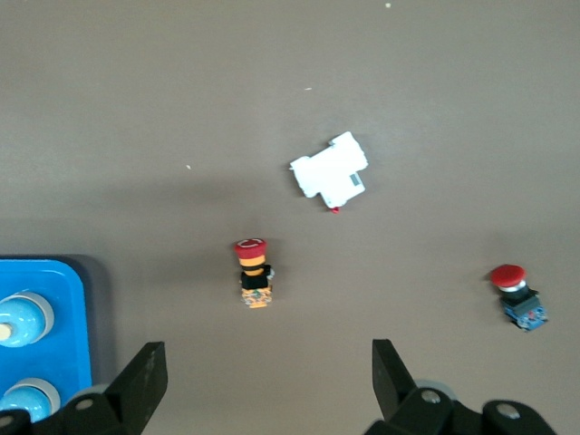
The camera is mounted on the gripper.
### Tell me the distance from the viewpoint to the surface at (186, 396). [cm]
46.1cm

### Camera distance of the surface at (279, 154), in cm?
41.6cm

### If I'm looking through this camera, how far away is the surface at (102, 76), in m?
0.397m

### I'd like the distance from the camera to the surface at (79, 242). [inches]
16.7in

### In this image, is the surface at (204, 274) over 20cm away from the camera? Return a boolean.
true

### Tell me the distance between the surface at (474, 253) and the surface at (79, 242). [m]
0.491m

